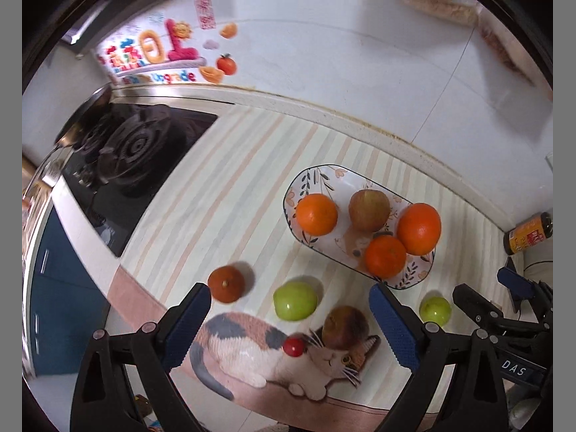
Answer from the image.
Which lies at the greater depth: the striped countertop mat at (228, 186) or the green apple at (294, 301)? the striped countertop mat
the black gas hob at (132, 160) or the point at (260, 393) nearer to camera the point at (260, 393)
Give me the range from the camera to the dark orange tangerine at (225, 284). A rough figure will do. 25 centimetres
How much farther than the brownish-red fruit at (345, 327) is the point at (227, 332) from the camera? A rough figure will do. 5 centimetres
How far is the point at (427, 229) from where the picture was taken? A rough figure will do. 25 centimetres
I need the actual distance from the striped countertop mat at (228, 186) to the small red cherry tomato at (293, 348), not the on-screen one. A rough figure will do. 29 centimetres
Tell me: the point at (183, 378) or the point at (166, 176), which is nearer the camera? the point at (183, 378)
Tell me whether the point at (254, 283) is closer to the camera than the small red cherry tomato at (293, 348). no
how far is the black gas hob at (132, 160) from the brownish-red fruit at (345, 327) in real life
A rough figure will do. 54 centimetres
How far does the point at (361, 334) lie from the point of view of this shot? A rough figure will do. 22 centimetres
